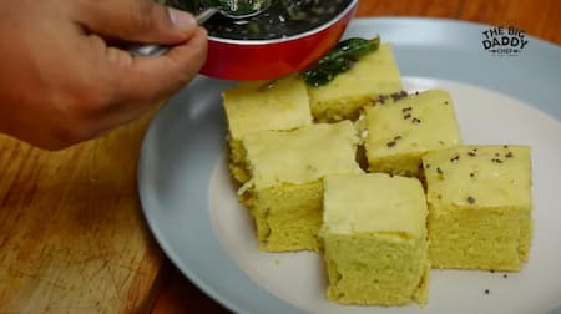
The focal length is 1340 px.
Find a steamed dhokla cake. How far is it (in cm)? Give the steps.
Position in the image: (294, 181)
Edge pixels: (261, 248), (323, 123)
Span in pixels = √((323 - 261)² + (248 - 123)²) = 140 px
Physical span ≈ 6.1 cm
Distance from the camera = focal length · physical span / span in pixels = 1340 · 6.1 / 140 = 58.4 cm
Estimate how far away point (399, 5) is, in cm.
72.0
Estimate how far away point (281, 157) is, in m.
0.588
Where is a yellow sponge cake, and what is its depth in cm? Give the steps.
Position in the image: (375, 239)
Edge pixels: (365, 175), (385, 304)
Span in pixels = √((385 - 365)² + (304 - 175)²) = 131 px
Physical span ≈ 5.5 cm
Distance from the camera = focal length · physical span / span in pixels = 1340 · 5.5 / 131 = 56.3 cm
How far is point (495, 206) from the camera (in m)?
0.563
